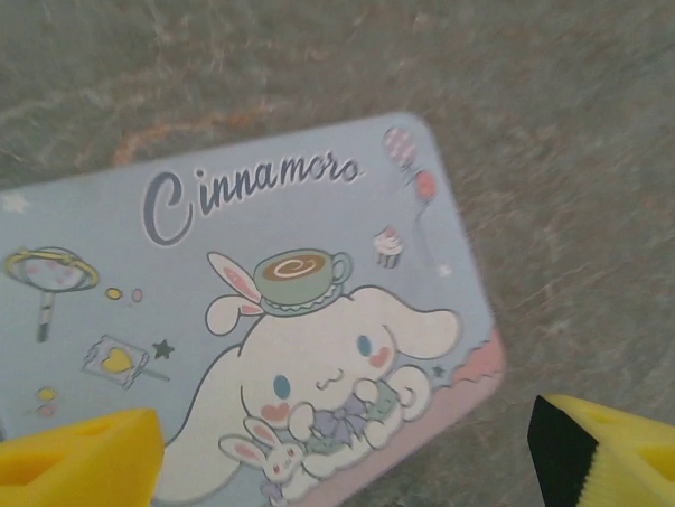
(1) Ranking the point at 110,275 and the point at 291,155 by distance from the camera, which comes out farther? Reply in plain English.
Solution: The point at 291,155 is further.
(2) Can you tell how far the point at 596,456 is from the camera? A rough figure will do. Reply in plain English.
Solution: Its depth is about 7 cm.
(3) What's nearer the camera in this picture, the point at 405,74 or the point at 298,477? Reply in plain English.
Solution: the point at 298,477
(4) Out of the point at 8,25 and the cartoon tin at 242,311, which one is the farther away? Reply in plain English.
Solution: The point at 8,25.
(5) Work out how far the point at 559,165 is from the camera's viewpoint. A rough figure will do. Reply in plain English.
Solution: Close to 36 cm.
